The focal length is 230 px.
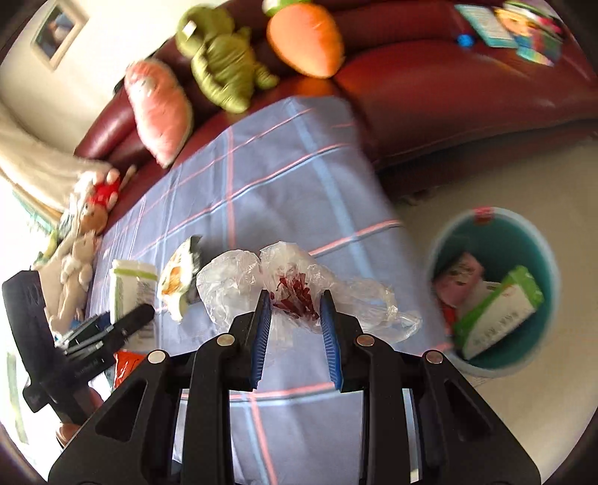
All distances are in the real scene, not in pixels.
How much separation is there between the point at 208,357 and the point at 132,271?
0.163 m

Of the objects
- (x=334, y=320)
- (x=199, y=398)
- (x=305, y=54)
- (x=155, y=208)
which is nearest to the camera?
(x=199, y=398)

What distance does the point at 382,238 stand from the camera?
241mm

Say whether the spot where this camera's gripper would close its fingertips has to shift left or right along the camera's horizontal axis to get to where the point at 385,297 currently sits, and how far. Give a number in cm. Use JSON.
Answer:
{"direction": "right", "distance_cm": 5.2}

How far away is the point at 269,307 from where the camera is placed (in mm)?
106

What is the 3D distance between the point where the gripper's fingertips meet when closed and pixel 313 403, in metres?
0.142

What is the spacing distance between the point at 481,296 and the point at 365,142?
39.3cm

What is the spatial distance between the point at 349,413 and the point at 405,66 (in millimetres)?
811

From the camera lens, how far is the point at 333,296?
113 millimetres

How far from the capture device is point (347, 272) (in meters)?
0.242

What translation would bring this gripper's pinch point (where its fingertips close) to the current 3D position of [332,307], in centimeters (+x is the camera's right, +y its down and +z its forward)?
(1.5, -0.7, -3.4)

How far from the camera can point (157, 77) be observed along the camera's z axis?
25.97 inches

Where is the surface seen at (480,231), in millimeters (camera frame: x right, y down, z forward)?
(289, -14, 273)

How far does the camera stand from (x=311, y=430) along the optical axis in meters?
0.175

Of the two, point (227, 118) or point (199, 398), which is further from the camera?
point (227, 118)

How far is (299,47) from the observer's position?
0.587m

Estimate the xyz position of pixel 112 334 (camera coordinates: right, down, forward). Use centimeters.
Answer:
(-14.7, 7.5, 12.9)

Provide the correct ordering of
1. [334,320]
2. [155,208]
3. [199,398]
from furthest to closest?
[155,208], [334,320], [199,398]

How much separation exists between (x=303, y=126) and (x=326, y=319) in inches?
15.55

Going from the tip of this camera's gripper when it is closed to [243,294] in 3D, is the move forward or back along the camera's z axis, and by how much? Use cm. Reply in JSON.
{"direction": "back", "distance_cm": 1.9}

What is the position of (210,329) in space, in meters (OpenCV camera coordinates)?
(-0.115, 0.121, 0.281)

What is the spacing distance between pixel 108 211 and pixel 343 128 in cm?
108.4

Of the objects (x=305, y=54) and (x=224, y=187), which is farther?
(x=305, y=54)

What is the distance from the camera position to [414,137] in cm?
43.9

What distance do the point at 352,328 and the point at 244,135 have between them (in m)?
0.503

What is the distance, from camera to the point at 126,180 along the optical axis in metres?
0.986

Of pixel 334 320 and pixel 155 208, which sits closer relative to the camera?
pixel 334 320
